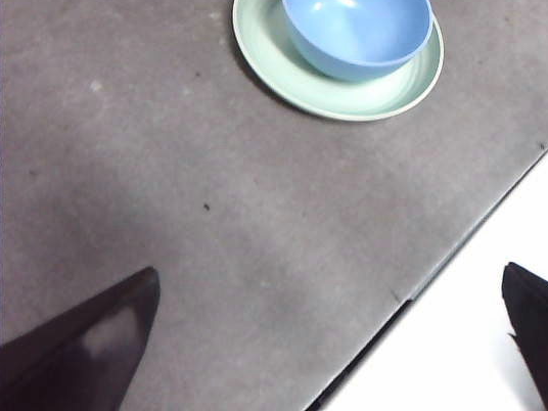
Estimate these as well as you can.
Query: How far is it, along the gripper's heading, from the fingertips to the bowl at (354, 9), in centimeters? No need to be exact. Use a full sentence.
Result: Looking down the gripper's axis, the fingertips are behind the bowl at (354, 9) by 39 centimeters.
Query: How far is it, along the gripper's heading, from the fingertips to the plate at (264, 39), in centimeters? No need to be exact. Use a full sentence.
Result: Looking down the gripper's axis, the fingertips are behind the plate at (264, 39) by 34 centimeters.
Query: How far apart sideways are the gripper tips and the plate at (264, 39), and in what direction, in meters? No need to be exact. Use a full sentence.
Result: To line the gripper up with the plate at (264, 39), it needs to move 0.06 meters to the left.
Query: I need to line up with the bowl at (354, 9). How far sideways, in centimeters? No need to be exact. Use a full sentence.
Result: The lateral move that lines the hand up with the bowl at (354, 9) is 2 centimeters to the right.
